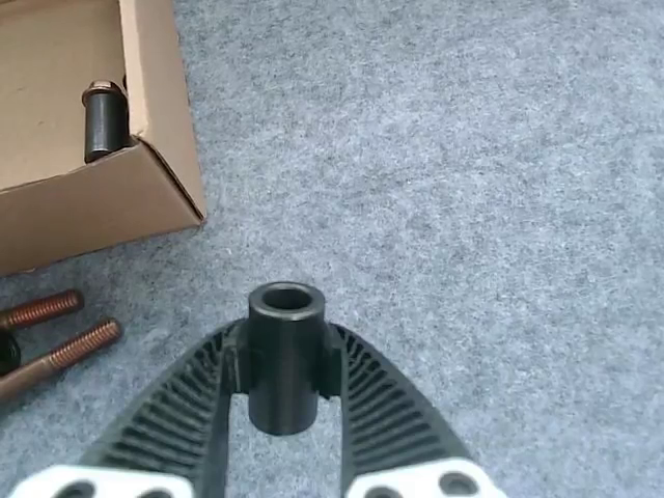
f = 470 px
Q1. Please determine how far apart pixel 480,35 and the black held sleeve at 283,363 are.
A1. 19.6 cm

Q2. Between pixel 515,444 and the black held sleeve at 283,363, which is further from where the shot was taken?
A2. pixel 515,444

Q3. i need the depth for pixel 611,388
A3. 16.8 cm

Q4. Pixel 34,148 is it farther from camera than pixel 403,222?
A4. yep

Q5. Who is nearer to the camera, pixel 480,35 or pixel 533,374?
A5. pixel 533,374

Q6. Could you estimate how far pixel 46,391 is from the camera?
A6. 18.3 cm

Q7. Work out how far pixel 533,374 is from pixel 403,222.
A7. 7.6 cm

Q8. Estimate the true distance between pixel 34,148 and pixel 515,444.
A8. 24.9 cm

